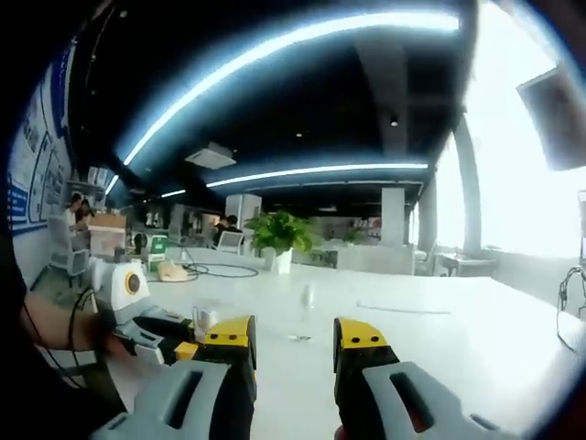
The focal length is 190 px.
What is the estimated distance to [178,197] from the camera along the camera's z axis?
184.69 inches

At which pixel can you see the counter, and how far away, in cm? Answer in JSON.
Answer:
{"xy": [439, 339], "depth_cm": 27.1}

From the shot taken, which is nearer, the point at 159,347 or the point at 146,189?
the point at 159,347

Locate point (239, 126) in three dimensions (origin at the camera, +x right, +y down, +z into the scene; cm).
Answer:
(-99.8, -161.6, 271.1)

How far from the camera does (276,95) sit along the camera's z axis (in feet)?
6.839

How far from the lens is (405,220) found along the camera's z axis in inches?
184.13

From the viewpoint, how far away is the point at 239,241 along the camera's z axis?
3227 millimetres

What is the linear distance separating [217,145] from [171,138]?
0.975 metres

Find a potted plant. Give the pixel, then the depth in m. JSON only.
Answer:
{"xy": [282, 234], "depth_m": 0.928}

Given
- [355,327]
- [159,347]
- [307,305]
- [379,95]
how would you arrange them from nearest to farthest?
1. [355,327]
2. [159,347]
3. [307,305]
4. [379,95]

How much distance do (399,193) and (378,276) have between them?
14.330 feet

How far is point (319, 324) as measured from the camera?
401mm

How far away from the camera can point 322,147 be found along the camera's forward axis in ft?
10.614

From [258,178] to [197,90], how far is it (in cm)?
295.9

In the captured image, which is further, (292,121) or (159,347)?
(292,121)

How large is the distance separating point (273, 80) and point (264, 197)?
3714 millimetres

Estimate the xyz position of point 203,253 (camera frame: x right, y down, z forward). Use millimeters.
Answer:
(-796, 218, 1431)

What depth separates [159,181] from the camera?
14.253 ft

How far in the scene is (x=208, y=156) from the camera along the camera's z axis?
135.91 inches
